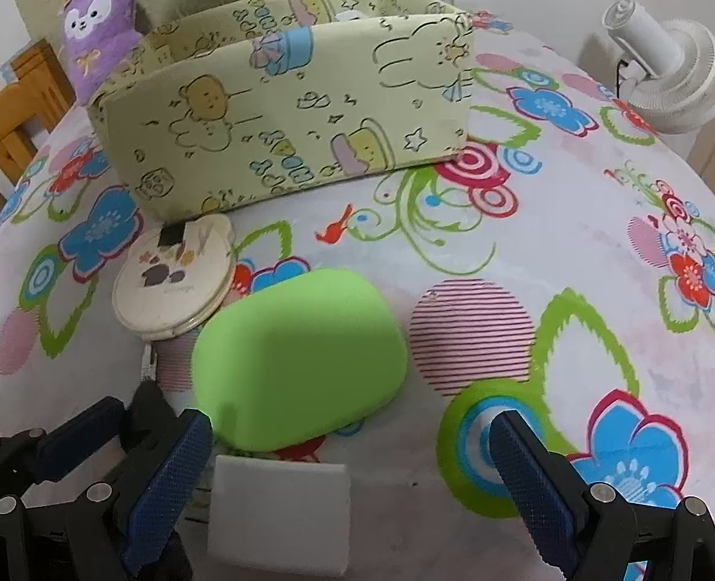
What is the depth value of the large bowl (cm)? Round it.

I can't spot any large bowl.

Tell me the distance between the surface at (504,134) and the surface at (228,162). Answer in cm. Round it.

Roughly 19 centimeters.

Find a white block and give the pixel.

(280,514)

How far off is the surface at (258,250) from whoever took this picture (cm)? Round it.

It's 19 centimeters away.

